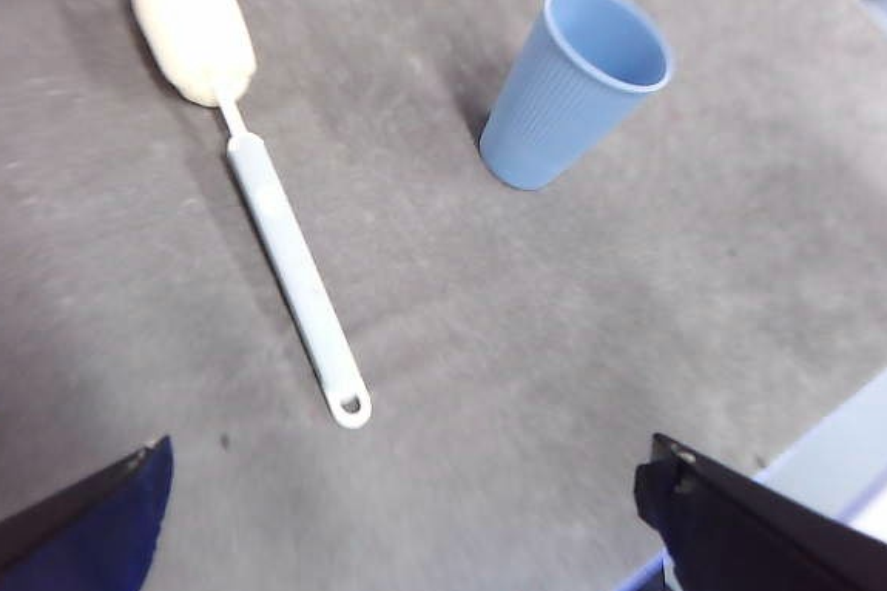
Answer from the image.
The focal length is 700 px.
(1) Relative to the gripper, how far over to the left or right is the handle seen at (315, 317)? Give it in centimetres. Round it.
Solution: Approximately 5 centimetres to the left.
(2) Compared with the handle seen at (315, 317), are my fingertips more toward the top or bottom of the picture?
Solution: The fingertips are nearer the bottom of the picture than the handle seen at (315, 317).
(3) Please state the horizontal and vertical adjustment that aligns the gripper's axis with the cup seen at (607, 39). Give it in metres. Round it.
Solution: Shift 0.12 metres to the right and 0.08 metres up.
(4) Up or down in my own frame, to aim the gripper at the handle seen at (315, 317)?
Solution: It's down.
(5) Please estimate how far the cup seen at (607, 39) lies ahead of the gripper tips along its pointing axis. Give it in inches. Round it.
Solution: 14 inches more.
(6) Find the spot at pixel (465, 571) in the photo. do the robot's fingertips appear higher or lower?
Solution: In the photo, the robot's fingertips appear higher than the spot at pixel (465, 571).
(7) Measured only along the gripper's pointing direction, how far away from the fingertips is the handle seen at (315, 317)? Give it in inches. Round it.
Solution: Roughly 9 inches.
